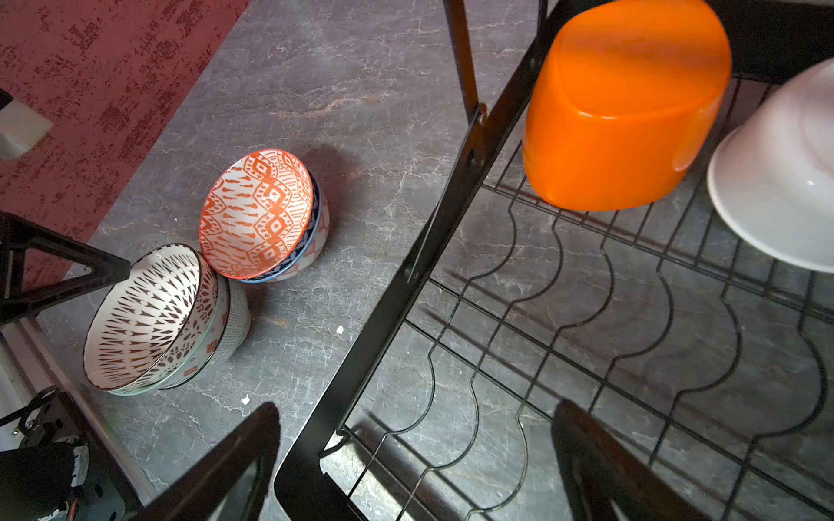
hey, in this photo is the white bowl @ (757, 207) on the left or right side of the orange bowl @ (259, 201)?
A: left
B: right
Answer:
B: right
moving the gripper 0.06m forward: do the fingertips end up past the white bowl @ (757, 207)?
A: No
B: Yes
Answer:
A: No
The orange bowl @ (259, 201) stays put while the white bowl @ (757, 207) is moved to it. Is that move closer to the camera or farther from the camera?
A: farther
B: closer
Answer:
A: farther
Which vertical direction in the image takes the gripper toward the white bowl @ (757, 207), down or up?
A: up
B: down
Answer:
A: up
